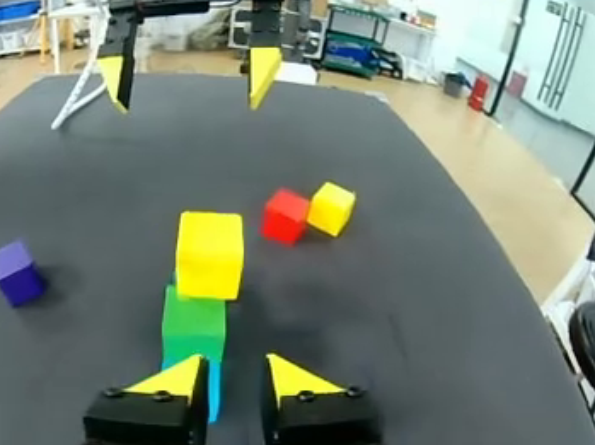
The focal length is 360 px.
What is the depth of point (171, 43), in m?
3.565
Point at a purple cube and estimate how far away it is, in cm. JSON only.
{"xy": [16, 273], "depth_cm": 20.4}
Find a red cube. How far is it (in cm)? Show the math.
Position in the image: (288, 210)
Edge pixels: (277, 239), (293, 192)
Span in the image = sqrt((293 - 277)**2 + (239 - 192)**2) = 50 px
Actual span ~ 4.1 cm
Depth = focal length * actual span / span in the image = 360 * 4.1 / 50 = 29.5 cm
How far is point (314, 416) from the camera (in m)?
0.071
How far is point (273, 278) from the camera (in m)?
0.269
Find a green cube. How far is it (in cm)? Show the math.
Position in the image: (193, 321)
Edge pixels: (162, 323), (225, 323)
Span in the image = 225 - 162 = 63 px
Actual span ~ 2.9 cm
Depth = focal length * actual span / span in the image = 360 * 2.9 / 63 = 16.6 cm
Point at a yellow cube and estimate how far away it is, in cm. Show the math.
Position in the image: (212, 236)
Edge pixels: (207, 297), (211, 213)
Span in the image = sqrt((211 - 207)**2 + (297 - 213)**2) = 84 px
Actual span ~ 4.0 cm
Depth = focal length * actual span / span in the image = 360 * 4.0 / 84 = 17.1 cm
